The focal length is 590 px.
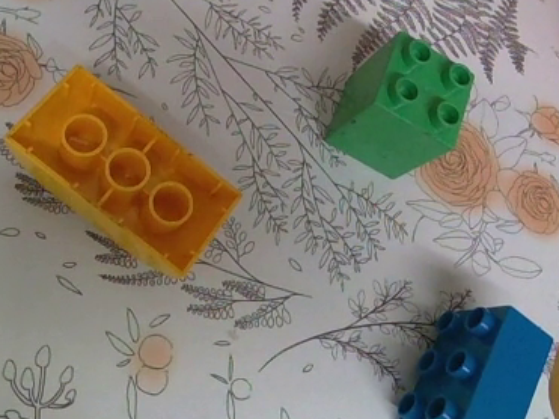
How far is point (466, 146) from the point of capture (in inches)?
9.65

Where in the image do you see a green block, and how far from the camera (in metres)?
(403, 103), 0.185 metres

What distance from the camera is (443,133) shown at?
19.2cm

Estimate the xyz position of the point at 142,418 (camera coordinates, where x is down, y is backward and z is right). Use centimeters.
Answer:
(6.1, -17.7, -4.1)

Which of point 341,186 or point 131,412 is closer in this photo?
point 131,412

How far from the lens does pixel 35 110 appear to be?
0.16m

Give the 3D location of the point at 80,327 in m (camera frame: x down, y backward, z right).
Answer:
(0.035, -0.176, -0.060)

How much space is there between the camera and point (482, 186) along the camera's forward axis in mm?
243

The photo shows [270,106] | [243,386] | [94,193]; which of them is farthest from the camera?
[270,106]

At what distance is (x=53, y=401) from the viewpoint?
169 mm

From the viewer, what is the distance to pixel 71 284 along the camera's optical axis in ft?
0.58

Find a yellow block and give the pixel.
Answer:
[121, 171]

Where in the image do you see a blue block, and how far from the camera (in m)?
(475, 389), 0.184 m

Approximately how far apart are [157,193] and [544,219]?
166 mm

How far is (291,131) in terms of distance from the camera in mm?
217

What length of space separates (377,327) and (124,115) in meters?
0.11

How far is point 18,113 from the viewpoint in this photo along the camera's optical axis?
0.599 ft

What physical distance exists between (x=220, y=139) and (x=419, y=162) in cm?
7.0

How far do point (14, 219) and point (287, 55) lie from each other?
11.6cm

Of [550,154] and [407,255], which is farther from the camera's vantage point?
[550,154]
